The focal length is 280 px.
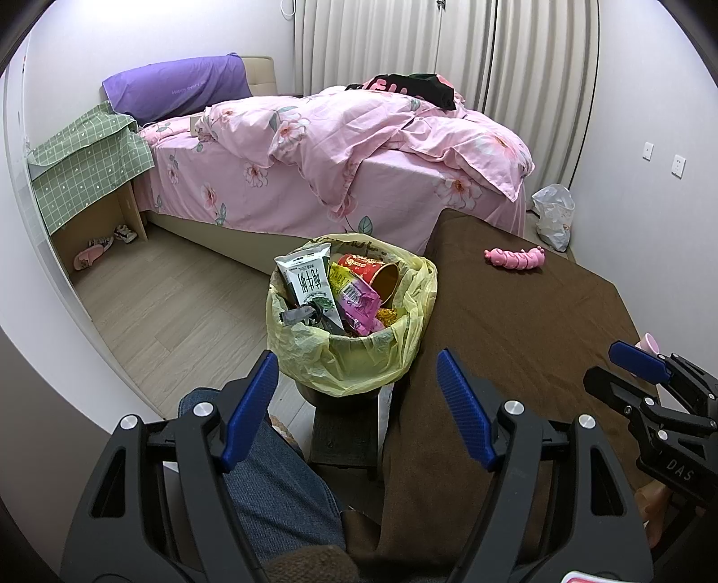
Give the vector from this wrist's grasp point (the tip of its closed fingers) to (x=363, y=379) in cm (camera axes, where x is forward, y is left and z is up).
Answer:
(19.4, -0.9, -7.9)

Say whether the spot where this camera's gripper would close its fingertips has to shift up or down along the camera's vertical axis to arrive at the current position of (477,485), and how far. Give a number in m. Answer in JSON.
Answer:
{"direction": "down", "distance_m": 0.142}

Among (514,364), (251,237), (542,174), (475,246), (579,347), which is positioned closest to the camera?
(514,364)

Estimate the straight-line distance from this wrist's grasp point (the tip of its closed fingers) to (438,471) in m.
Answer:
0.155

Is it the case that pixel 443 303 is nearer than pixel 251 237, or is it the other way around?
pixel 443 303

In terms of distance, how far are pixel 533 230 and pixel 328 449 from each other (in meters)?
2.022

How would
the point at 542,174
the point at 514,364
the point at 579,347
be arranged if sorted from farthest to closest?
the point at 542,174 > the point at 579,347 > the point at 514,364

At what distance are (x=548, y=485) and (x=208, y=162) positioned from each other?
1215mm

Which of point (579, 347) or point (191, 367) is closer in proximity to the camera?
point (579, 347)

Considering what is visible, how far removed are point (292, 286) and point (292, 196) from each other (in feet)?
1.614

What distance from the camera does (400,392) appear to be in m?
0.305

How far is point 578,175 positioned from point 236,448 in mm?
2501

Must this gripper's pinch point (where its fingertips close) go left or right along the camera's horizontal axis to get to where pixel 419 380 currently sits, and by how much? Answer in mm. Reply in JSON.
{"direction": "right", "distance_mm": 67}

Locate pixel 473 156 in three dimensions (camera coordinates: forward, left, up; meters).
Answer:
(0.516, -0.257, 0.284)

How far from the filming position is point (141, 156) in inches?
36.39

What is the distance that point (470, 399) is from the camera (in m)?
0.079

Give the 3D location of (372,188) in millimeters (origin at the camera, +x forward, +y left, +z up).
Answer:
(662, -43, 246)

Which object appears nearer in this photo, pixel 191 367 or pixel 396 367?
pixel 396 367

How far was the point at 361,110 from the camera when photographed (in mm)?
613

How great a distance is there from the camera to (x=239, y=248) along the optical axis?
3.470 feet

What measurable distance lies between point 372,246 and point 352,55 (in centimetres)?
246.4

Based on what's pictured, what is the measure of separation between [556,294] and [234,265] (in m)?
1.186

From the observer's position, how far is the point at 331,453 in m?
0.457

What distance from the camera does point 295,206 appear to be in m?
0.801

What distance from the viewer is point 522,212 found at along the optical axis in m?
0.601

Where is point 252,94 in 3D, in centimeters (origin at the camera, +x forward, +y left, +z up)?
(175.2, 84.8, 158.5)

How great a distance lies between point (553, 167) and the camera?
1691 mm
